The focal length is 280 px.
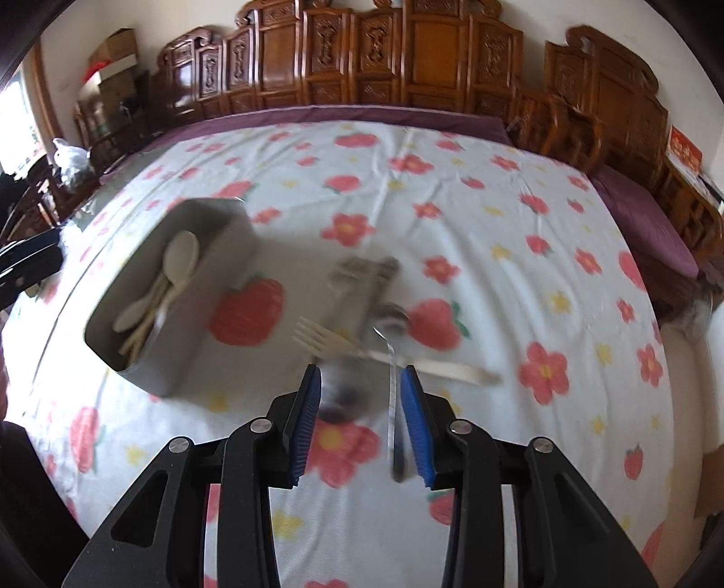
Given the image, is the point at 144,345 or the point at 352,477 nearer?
the point at 352,477

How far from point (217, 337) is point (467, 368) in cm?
21.4

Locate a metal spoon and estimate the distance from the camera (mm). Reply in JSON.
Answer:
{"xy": [392, 317], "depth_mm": 231}

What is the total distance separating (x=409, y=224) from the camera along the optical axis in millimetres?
300

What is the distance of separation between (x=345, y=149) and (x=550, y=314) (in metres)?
0.398

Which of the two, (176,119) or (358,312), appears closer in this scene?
(358,312)

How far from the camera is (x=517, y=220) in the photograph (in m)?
0.303

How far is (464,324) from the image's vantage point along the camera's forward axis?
0.224 m

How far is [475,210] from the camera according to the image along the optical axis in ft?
1.028

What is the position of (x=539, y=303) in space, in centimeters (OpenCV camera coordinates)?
(17.4, -0.2, 23.2)

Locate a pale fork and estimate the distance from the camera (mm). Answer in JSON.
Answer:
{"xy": [326, 337], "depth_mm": 223}

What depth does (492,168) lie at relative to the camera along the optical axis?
38.3 centimetres

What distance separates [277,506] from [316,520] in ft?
0.094

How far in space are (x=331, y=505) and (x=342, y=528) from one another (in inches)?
0.76

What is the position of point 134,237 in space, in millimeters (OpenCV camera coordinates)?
(-370, -111, 336)

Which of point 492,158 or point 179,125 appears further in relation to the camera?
point 179,125

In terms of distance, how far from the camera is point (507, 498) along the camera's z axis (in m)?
0.140

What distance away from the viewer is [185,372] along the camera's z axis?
0.206 m

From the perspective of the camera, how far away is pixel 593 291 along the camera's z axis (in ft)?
0.776
